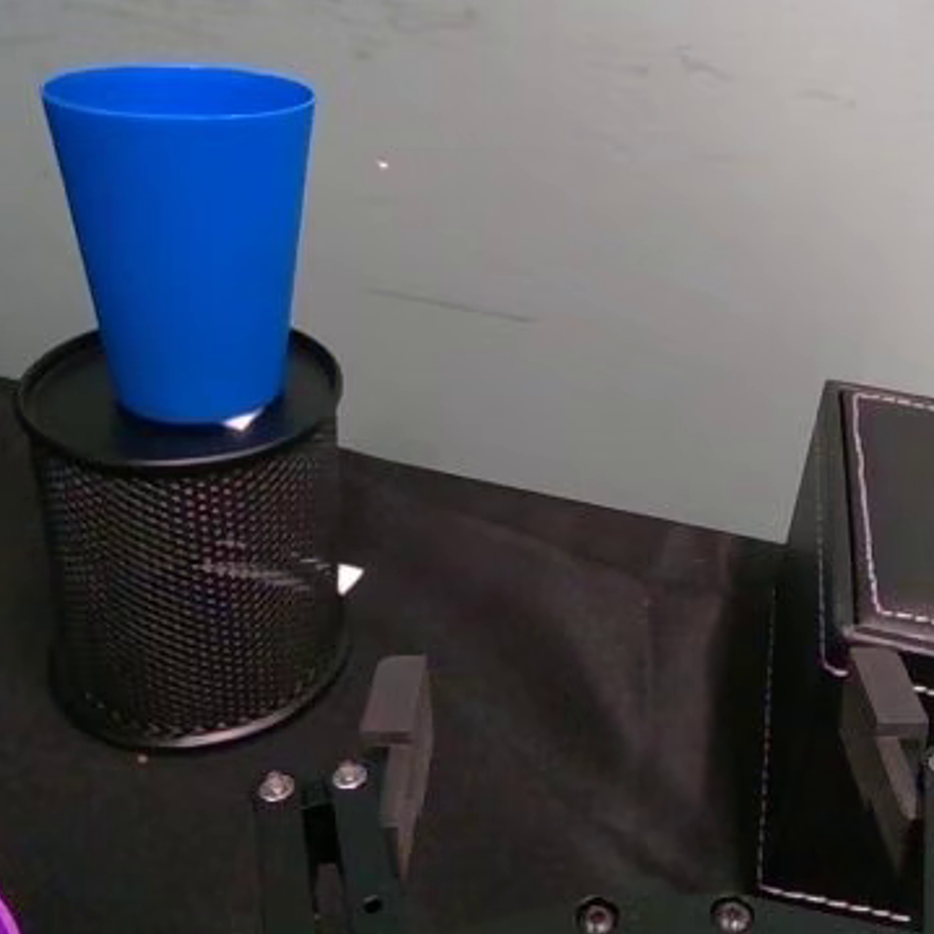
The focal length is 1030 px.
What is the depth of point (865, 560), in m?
0.24
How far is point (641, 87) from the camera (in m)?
0.60
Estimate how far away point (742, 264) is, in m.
0.64
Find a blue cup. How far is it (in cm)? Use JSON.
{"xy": [180, 160], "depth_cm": 22.5}
